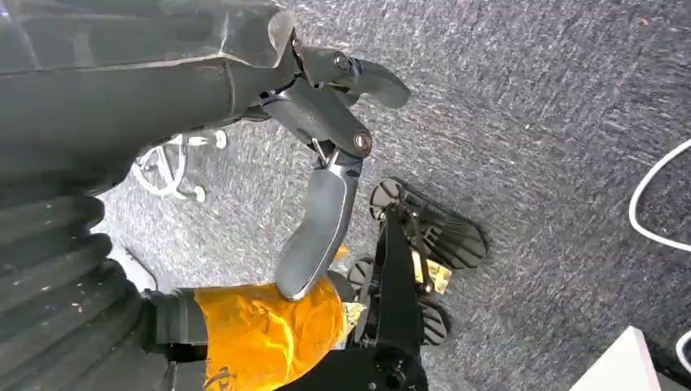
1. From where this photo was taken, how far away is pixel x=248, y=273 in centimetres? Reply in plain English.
Roughly 98.0 cm.
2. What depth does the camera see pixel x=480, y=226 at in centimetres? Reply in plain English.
The depth is 61.1 cm.
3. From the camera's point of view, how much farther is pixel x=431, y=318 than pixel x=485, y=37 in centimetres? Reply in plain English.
14.7 cm farther.
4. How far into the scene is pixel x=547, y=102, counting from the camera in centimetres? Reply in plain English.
52.0 cm.
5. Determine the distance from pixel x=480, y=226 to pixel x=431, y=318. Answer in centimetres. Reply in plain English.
About 21.9 cm, straight-line.
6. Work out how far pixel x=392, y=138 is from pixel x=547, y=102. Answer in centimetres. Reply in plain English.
I'd say 26.2 cm.
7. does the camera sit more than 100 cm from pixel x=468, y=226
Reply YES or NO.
NO
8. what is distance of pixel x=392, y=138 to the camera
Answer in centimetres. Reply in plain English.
Approximately 66.5 cm.
